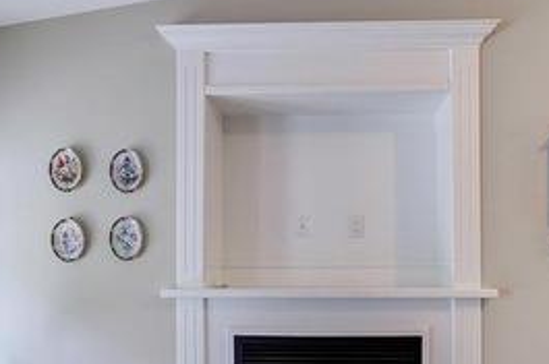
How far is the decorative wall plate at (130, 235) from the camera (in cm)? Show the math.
Edge pixels: (127, 215), (127, 261)
Physical size ≈ 21.8 cm
Size in pixels = 261 - 215 = 46 px
Focal length ≈ 530 px
Distance from the camera = focal length * physical size / size in pixels = 530 * 21.8 / 46 = 251.2 cm
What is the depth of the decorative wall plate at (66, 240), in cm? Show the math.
Edge pixels: (69, 216), (69, 263)
Physical size ≈ 22.1 cm
Size in pixels = 263 - 216 = 47 px
Distance from the camera = focal length * physical size / size in pixels = 530 * 22.1 / 47 = 249.2 cm
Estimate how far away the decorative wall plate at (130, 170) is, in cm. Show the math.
Edge pixels: (128, 147), (128, 193)
Physical size ≈ 22.0 cm
Size in pixels = 193 - 147 = 46 px
Distance from the camera = focal length * physical size / size in pixels = 530 * 22.0 / 46 = 253.5 cm
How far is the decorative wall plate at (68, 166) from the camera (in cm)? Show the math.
Edge pixels: (66, 146), (66, 192)
Physical size ≈ 22.1 cm
Size in pixels = 192 - 146 = 46 px
Distance from the camera = focal length * physical size / size in pixels = 530 * 22.1 / 46 = 254.6 cm
